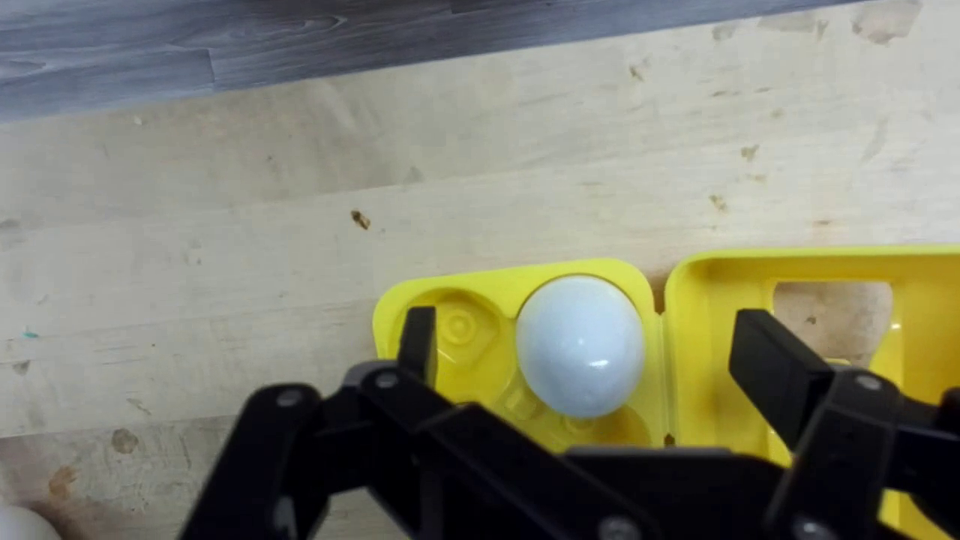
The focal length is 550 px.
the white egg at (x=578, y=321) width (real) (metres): 0.043
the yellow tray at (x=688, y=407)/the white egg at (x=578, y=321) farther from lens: yellow tray
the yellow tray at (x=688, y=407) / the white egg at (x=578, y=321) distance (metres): 0.066
